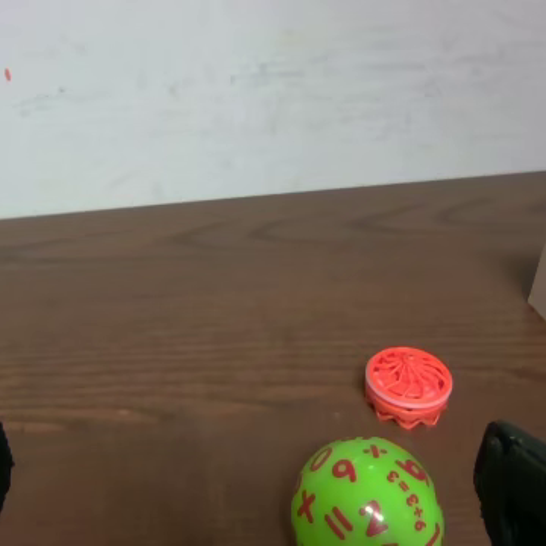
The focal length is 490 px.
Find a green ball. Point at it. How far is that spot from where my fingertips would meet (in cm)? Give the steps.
Where the fingertips would meet: at (229, 448), depth ≈ 9.5 cm
Green ball: at (363, 501), depth ≈ 19.7 cm
Ahead = object depth − fingertip depth = 19.7 − 9.5 = 10.2 cm
Right of the fingertips ≈ 5.3 cm
Down from the fingertips ≈ 5.8 cm
Straight-line distance = √(ahead² + right² + down²) = √(10.2² + 5.3² + 5.8²) = 12.9 cm
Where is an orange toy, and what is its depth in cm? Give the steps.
Pixel: (407, 376)
Edge pixels: (366, 388), (451, 388)
Span in the image = 451 − 366 = 85 px
Physical span ≈ 5.0 cm
Depth = focal length × physical span ÷ span in the image = 490 × 5.0 ÷ 85 = 28.8 cm
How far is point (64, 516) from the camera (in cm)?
26.7
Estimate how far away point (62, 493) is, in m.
0.279
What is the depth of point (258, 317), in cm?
40.5
